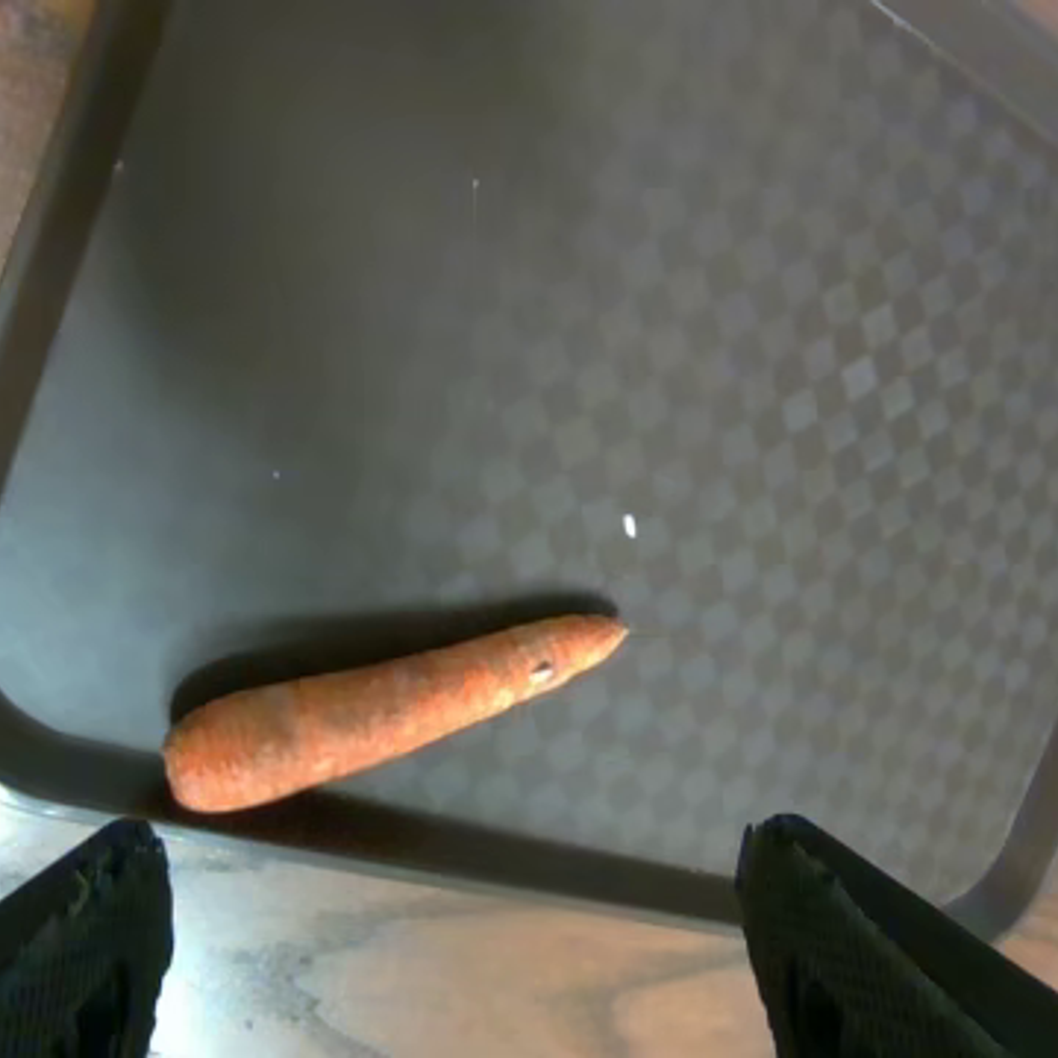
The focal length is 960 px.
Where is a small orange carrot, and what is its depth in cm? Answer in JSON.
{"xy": [286, 736], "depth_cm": 23.2}
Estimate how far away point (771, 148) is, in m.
0.277
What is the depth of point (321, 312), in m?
0.241
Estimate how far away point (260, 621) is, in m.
0.251
